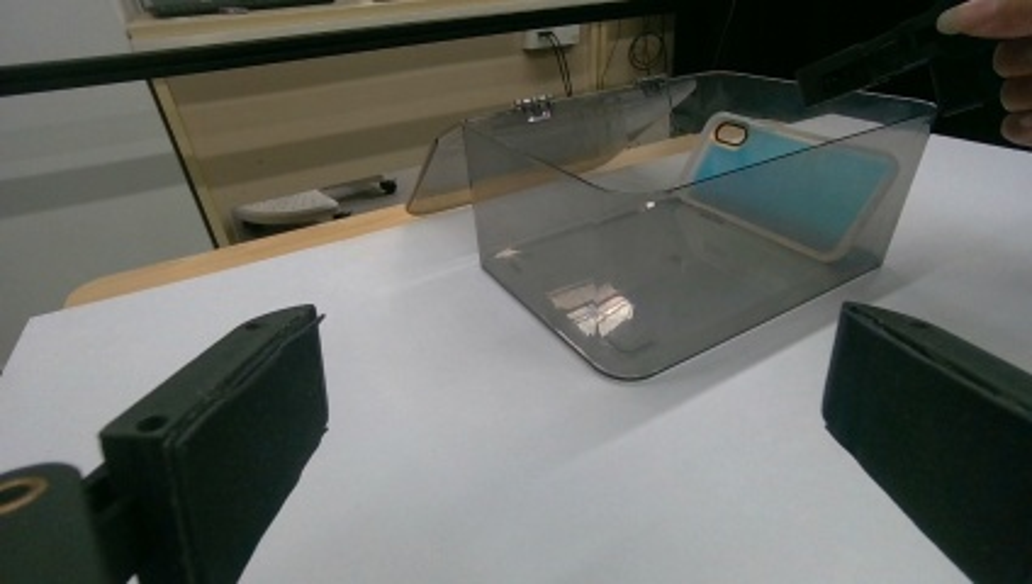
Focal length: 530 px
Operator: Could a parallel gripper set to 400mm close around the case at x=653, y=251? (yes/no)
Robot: yes
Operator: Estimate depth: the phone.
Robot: 246mm
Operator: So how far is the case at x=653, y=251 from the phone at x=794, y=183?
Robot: 85mm
